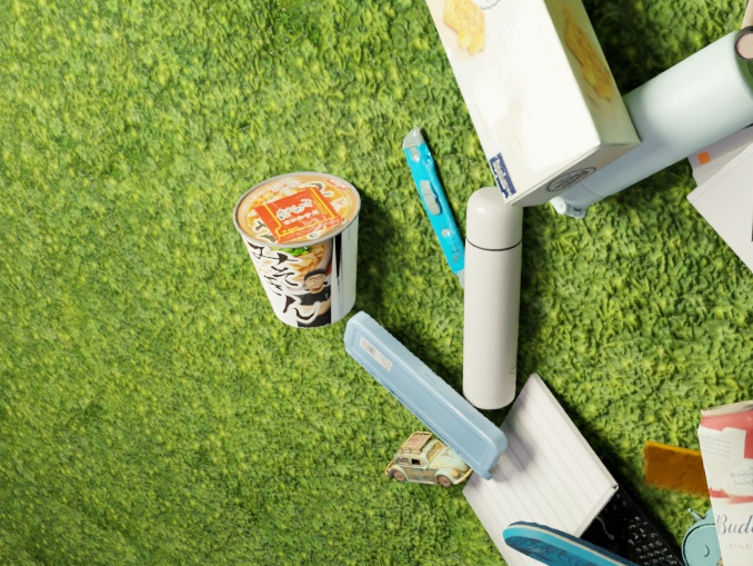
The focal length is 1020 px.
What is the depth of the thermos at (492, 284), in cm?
96.4
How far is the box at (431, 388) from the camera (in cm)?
105.6
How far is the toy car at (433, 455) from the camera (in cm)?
112.2
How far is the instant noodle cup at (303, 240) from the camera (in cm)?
103.1
